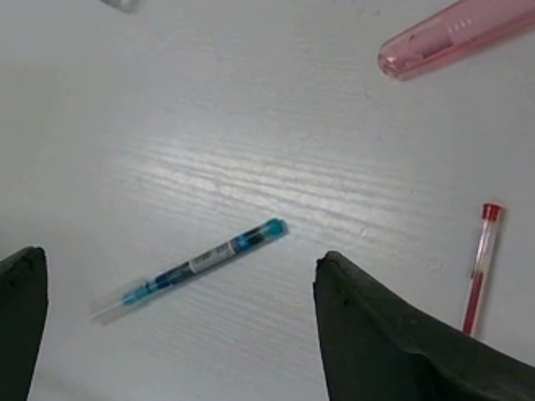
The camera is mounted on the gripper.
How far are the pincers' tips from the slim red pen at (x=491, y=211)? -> The fingertips are 8.6 inches from the slim red pen at (x=491, y=211).
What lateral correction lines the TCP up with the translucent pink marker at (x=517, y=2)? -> 6.2 inches to the right, approximately.
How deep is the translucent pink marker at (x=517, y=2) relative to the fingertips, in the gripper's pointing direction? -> Looks like 7.3 inches.
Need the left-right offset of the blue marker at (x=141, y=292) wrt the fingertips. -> Around 1.3 inches to the left.
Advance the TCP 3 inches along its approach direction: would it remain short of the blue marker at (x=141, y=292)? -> Yep
